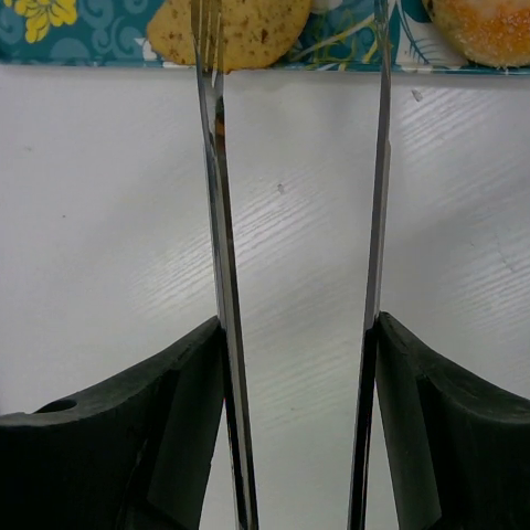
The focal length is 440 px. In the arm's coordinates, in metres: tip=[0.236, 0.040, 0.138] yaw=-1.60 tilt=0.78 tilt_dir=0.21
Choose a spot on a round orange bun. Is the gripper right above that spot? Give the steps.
Round orange bun: at (513, 22)
Going straight down, the gripper lands at: (352, 278)
Offset right in the picture ≈ 0.078 m
Offset up in the picture ≈ 0.118 m
Picture right, in the arm's axes = (cos(yaw), sin(yaw)) = (cos(-1.60), sin(-1.60)) = (-0.029, -1.000)
Picture up, in the arm's axes = (-sin(yaw), cos(yaw)) = (1.000, -0.029)
Move = offset right × picture right + offset up × picture up = 0.078 × (-0.029, -1.000) + 0.118 × (1.000, -0.029) = (0.116, -0.081) m
Target = tip + move = (0.236, 0.040) + (0.116, -0.081) = (0.352, -0.041) m
Length of the move = √(0.116² + (-0.081)²) = 0.141 m
Lined up (within 0.02 m)? 0.141 ≥ 0.02, so no
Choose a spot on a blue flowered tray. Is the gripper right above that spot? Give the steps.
Blue flowered tray: at (83, 39)
Going straight down, the gripper lands at: (352, 278)
Offset right in the picture ≈ -0.161 m
Offset up in the picture ≈ 0.146 m
Picture right, in the arm's axes = (cos(yaw), sin(yaw)) = (cos(-1.60), sin(-1.60)) = (-0.029, -1.000)
Picture up, in the arm's axes = (-sin(yaw), cos(yaw)) = (1.000, -0.029)
Move = offset right × picture right + offset up × picture up = -0.161 × (-0.029, -1.000) + 0.146 × (1.000, -0.029) = (0.151, 0.157) m
Target = tip + move = (0.236, 0.040) + (0.151, 0.157) = (0.387, 0.197) m
Length of the move = √(0.151² + 0.157²) = 0.218 m
Lined up (within 0.02 m)? 0.218 ≥ 0.02, so no
